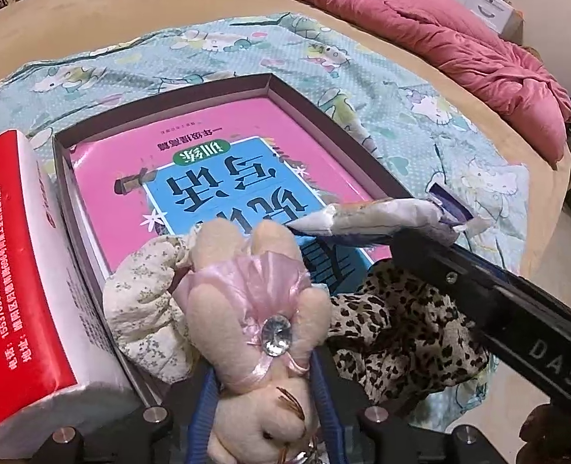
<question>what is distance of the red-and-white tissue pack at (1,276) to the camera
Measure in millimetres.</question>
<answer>Approximately 86 millimetres.</answer>
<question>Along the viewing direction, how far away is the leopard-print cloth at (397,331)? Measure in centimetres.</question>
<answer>15 centimetres.</answer>
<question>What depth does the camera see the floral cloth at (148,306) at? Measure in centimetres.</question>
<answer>It's roughly 13 centimetres from the lens.</answer>
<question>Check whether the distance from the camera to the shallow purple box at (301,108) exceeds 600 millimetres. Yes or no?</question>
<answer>No</answer>
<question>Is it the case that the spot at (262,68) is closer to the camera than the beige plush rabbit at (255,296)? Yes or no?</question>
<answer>No</answer>
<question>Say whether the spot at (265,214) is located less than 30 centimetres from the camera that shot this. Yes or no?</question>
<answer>Yes</answer>
